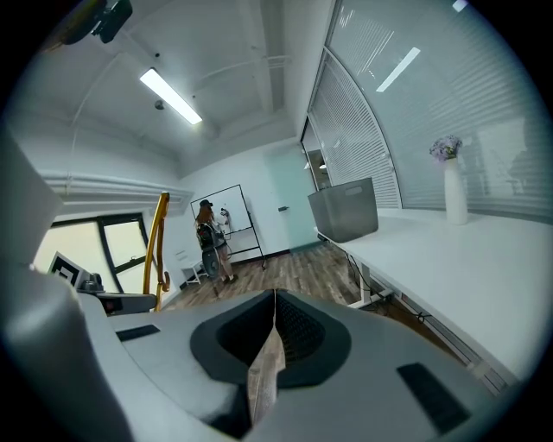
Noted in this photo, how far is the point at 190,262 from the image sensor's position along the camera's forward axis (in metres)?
2.688

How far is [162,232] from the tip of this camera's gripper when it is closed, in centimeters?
29.5

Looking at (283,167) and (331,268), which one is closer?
(331,268)

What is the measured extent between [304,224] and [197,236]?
81.34 inches

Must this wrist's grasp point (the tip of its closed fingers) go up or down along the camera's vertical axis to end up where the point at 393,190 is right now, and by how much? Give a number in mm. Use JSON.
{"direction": "up", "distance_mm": 290}

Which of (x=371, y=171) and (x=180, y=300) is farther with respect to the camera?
(x=180, y=300)

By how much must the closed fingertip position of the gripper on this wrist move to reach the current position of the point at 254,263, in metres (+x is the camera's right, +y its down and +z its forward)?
(-0.488, 0.844, 2.706)

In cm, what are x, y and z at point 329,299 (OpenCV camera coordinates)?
(54.1, 77.6, 117.8)

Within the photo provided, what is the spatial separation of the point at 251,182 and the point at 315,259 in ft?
6.784

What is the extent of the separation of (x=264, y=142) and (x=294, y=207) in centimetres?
168.6

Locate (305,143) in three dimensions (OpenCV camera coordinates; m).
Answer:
(0.642, -1.787, 2.629)

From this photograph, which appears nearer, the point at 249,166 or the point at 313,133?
the point at 313,133

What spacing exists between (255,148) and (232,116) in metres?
1.060

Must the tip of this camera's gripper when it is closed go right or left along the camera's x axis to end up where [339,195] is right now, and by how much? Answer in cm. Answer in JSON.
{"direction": "right", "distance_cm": 24.9}

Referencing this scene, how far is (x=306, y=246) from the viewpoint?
276.3 cm

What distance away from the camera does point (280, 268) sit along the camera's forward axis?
7.427 ft

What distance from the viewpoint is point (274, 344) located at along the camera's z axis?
0.840 meters

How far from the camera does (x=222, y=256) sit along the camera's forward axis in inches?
82.21

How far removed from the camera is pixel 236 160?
2792 millimetres

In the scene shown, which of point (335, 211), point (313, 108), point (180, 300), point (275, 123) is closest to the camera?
point (335, 211)

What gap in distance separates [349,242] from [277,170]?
2.572 meters

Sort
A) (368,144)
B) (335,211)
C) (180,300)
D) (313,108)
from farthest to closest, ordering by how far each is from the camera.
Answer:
(180,300), (313,108), (368,144), (335,211)

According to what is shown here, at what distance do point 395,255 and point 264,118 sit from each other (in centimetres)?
367.4

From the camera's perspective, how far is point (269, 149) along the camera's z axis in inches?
108.06

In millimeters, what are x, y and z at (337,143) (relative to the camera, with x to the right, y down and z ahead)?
(704, -927, 1301)

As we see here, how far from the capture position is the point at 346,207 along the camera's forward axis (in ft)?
1.578

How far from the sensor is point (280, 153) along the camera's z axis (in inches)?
107.10
